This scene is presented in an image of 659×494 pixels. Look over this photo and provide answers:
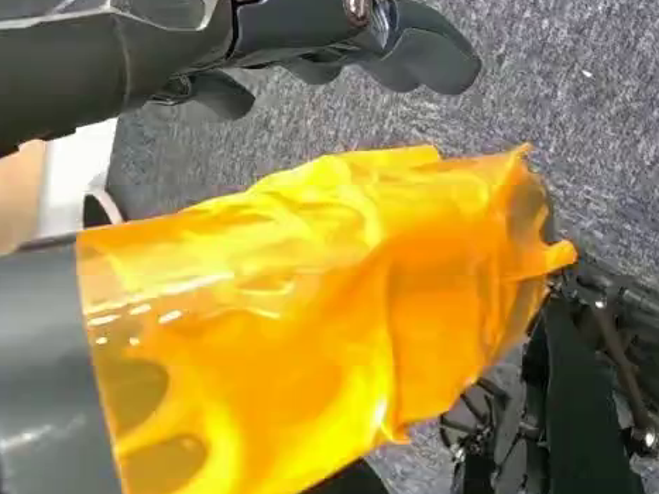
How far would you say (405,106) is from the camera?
0.404 metres

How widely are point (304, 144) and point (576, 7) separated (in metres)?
0.216

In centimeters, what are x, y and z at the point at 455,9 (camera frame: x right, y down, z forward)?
(7.8, -14.8, 37.1)

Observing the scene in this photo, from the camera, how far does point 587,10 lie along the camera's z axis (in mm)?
323

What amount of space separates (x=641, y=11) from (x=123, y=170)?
0.514 m

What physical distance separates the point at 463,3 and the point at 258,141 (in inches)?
8.07

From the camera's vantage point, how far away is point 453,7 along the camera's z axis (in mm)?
371

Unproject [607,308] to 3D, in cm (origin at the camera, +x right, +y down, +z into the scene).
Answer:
(15.0, 3.3, 32.8)

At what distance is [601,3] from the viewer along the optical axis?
0.319 meters

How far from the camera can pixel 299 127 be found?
46.9 centimetres

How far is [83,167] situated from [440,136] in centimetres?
37.4

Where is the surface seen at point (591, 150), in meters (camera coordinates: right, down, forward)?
(0.146, -0.054, 0.336)

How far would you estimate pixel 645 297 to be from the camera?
32.3 centimetres

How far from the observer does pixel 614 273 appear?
1.111 ft

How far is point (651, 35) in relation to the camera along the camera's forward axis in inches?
12.08

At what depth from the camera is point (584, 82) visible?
13.07 inches
